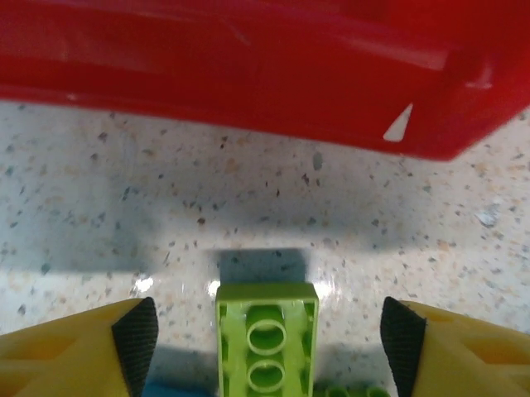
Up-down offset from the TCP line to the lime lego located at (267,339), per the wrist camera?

A correction of 16 mm down.

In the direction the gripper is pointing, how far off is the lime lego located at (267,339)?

That'd be 5 mm.

